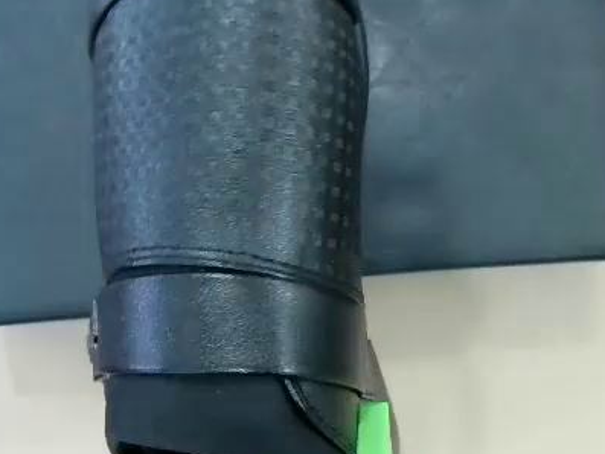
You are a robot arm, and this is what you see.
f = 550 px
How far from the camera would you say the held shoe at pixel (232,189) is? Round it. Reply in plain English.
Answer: The camera sees the held shoe at pixel (232,189) at a depth of 11 centimeters.
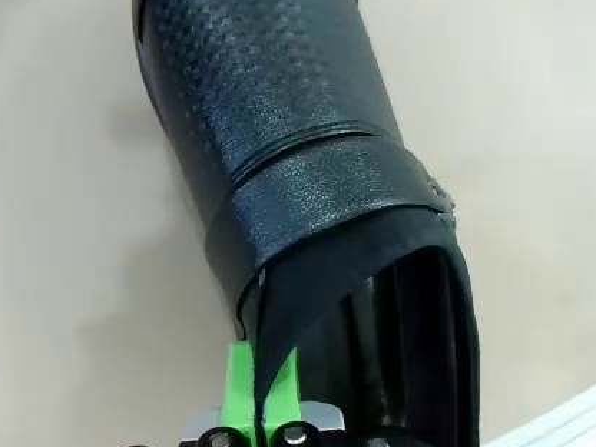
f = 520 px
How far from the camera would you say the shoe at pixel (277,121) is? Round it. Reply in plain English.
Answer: The camera sees the shoe at pixel (277,121) at a depth of 13 centimeters.
